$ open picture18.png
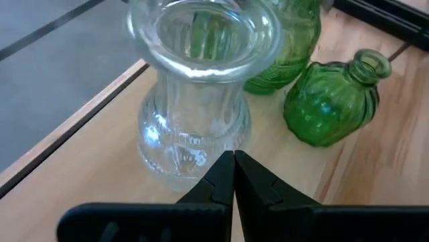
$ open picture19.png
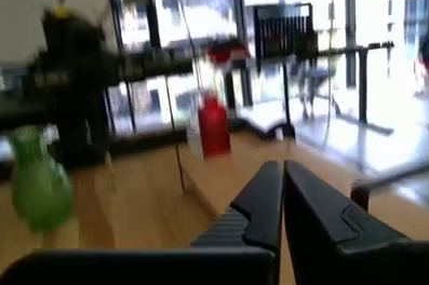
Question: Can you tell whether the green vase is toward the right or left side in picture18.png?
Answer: right

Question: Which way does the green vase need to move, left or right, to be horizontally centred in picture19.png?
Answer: right

